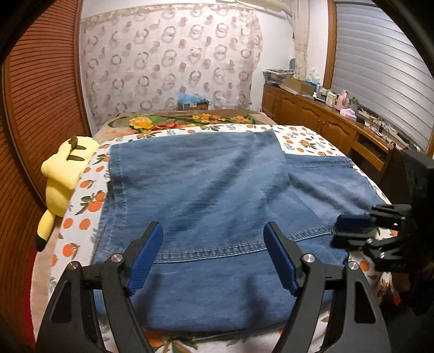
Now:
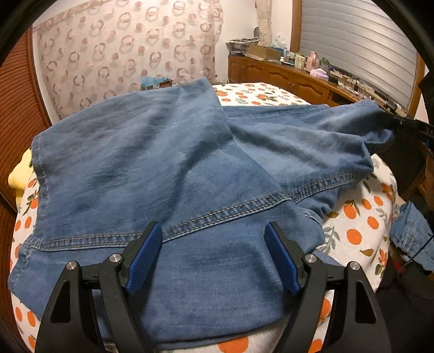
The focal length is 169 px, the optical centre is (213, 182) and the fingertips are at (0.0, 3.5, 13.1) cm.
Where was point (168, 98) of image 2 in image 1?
[246, 143]
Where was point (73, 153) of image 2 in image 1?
[160, 173]
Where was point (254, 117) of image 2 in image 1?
[301, 165]
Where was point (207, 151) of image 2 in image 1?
[276, 193]
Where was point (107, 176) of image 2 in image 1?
[203, 204]
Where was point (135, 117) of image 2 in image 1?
[223, 155]
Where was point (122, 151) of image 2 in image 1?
[216, 184]
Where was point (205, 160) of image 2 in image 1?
[275, 200]
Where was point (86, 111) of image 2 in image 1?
[176, 138]
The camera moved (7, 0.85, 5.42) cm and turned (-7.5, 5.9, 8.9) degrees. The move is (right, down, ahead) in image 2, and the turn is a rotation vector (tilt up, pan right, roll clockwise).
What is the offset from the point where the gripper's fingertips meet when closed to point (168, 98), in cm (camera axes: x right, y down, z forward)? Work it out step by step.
Match in image 1: (246, 143)
Lens distortion: too large to triangulate
Estimated depth ≈ 18.9 cm
Right of the camera ≈ -5.7 cm
Down from the camera ≈ -10.7 cm
From the fingertips = (right, down, depth) - fingertips = (-5.7, -10.7, 18.9) - (0.0, 3.5, 13.1) = (-5.7, -14.2, 5.8) cm
If I closed now, would that point be between the fingertips? no
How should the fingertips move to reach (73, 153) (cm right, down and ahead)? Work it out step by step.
Match in image 1: (160, 173)
Lens distortion: too large to triangulate
Estimated depth ≈ 14.0 cm
Right of the camera ≈ -15.8 cm
Down from the camera ≈ -3.3 cm
From the fingertips = (right, down, depth) - fingertips = (-15.8, -3.3, 14.0) - (0.0, 3.5, 13.1) = (-15.8, -6.8, 0.9) cm
If I closed now, would that point be between the fingertips? no
